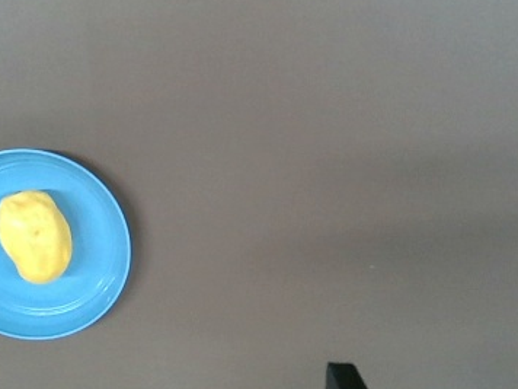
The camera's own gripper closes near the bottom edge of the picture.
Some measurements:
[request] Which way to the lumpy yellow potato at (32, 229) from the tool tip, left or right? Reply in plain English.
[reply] In this image, the lumpy yellow potato at (32, 229) sits on the gripper's left.
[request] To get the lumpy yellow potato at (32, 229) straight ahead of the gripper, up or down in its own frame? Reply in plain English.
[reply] In the gripper frame, pointing straight at the lumpy yellow potato at (32, 229) requires the gripper to move down.
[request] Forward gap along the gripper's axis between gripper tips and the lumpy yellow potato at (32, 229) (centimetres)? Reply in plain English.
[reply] Along where the gripper points, the separation between its tips and the lumpy yellow potato at (32, 229) is 35.1cm.
